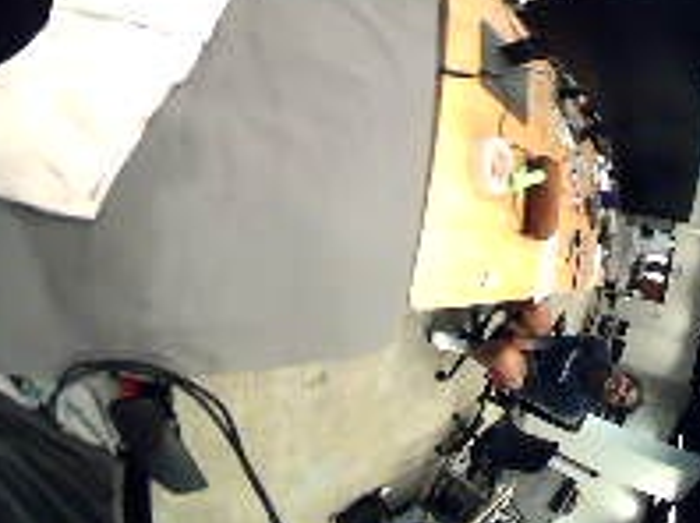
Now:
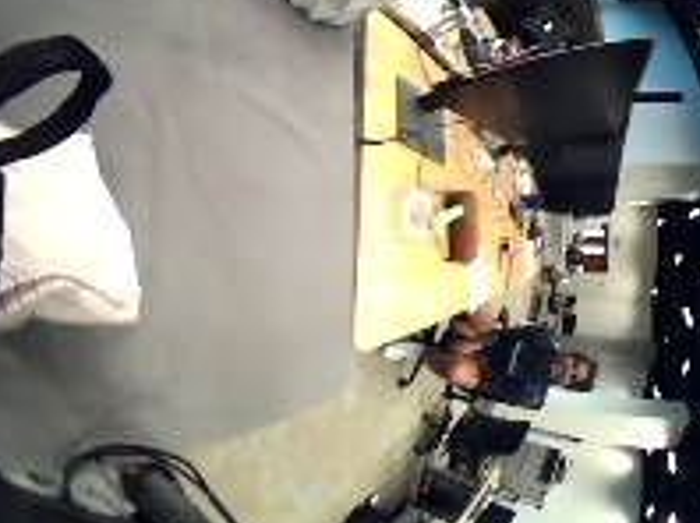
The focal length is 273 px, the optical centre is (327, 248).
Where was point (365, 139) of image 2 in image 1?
[447, 69]
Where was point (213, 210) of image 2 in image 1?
[273, 75]
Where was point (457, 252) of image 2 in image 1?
[532, 224]
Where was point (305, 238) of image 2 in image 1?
[376, 137]
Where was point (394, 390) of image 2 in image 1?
[430, 382]
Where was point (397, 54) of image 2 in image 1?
[481, 1]
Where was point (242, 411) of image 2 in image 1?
[265, 331]
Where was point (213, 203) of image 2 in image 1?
[274, 68]
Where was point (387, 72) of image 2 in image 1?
[471, 14]
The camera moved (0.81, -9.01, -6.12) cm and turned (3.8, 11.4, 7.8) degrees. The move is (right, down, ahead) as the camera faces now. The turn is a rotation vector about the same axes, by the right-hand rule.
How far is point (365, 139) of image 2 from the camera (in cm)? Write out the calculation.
In image 1: (447, 69)
Lens distortion: too large to triangulate
Depth by eye ≈ 51.9 cm
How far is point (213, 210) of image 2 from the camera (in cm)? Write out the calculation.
In image 1: (273, 75)
Lens distortion: too large to triangulate
Depth by eye ≈ 27.1 cm
